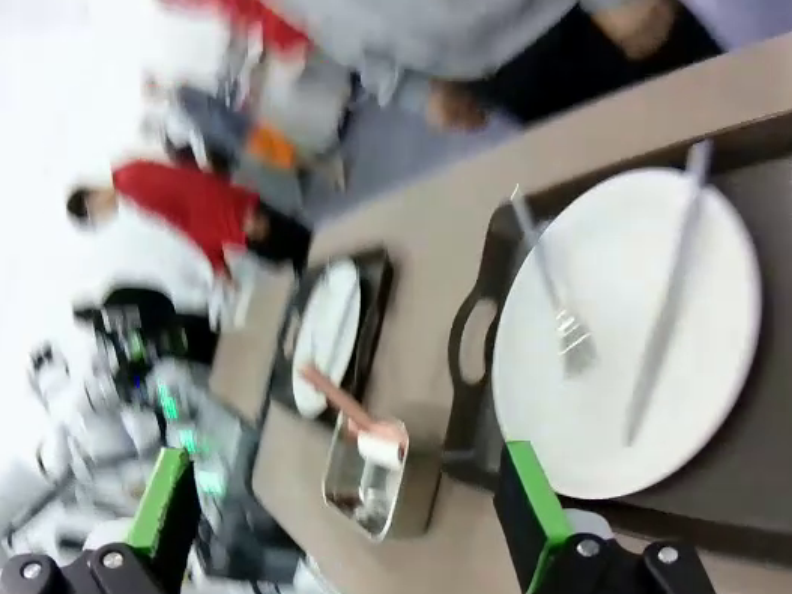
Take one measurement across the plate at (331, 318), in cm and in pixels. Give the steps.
Physical span ≈ 27.6 cm
Edges: (306, 417), (346, 259)
Span in the image = √((346 − 306)² + (417 − 259)²) = 163 px
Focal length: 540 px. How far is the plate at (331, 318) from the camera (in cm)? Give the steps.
Distance from the camera = focal length × physical span ÷ span in the image = 540 × 27.6 ÷ 163 = 91.4 cm
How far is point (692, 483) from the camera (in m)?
0.304
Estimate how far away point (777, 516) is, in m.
0.238
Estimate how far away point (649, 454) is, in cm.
33.2
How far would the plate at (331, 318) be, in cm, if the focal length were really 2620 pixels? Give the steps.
Distance from the camera = focal length × physical span ÷ span in the image = 2620 × 27.6 ÷ 163 = 443.6 cm
